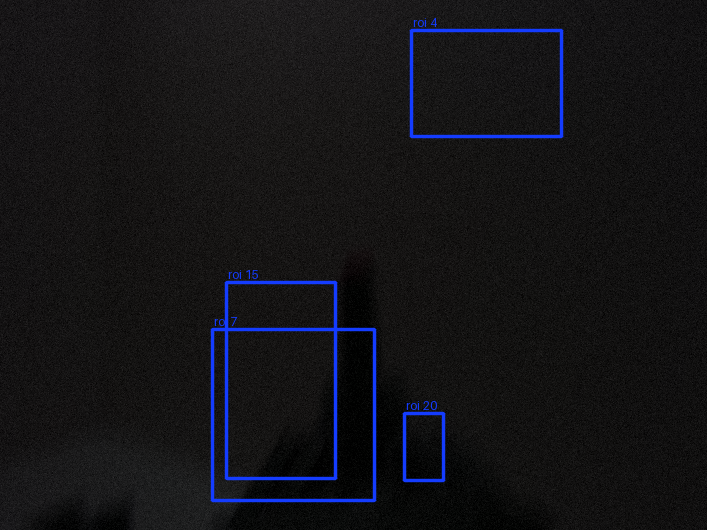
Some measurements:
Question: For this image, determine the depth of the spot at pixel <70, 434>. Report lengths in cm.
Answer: roughly 82.3 cm

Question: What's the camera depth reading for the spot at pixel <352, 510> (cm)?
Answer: roughly 9.2 cm

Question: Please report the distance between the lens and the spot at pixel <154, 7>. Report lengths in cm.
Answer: roughly 76.1 cm

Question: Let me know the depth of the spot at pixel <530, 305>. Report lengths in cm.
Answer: roughly 42.3 cm

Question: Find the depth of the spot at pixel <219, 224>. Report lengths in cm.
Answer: roughly 67.0 cm

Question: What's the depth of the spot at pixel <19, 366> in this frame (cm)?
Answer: roughly 75.4 cm

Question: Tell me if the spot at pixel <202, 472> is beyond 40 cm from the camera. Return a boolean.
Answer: true

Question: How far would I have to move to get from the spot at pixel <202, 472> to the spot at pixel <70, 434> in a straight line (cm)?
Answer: roughly 32.3 cm

